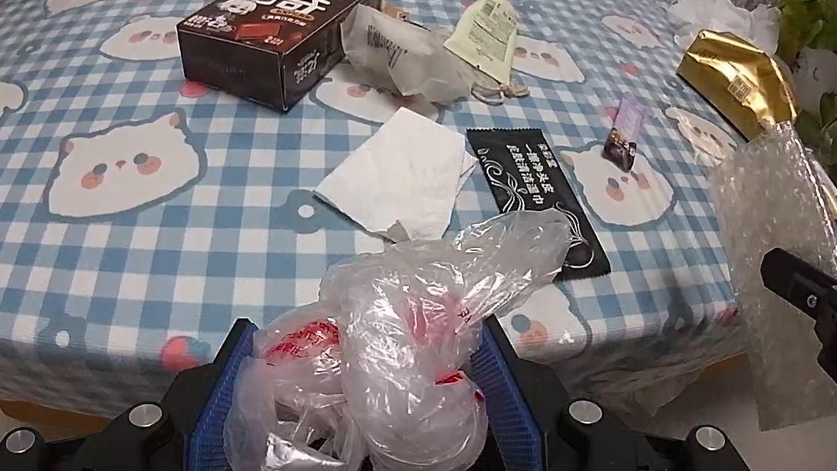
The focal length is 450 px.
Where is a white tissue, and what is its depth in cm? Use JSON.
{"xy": [404, 174], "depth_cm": 25.8}
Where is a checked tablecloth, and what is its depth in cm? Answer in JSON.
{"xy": [0, 194], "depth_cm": 22.4}
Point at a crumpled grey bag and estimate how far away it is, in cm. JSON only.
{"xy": [404, 61], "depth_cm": 28.2}
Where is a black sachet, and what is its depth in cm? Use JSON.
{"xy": [536, 194], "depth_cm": 26.8}
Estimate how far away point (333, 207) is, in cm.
24.6
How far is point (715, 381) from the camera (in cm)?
67.2
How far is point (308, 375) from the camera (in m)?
0.096
